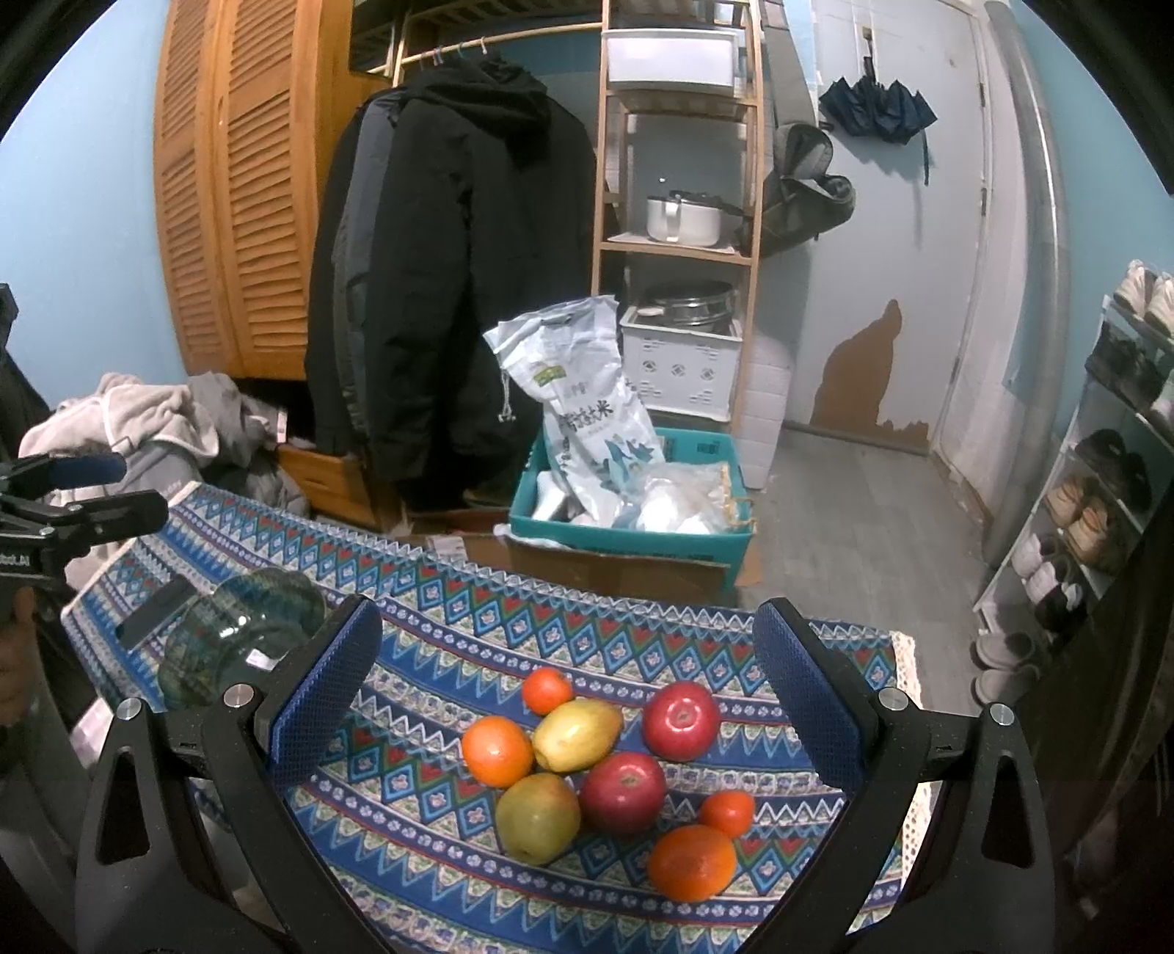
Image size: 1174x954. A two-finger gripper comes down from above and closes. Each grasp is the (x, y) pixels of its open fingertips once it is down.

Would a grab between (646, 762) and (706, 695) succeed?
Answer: No

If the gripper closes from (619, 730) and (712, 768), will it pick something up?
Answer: No

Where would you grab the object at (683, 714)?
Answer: [[635, 704], [724, 743]]

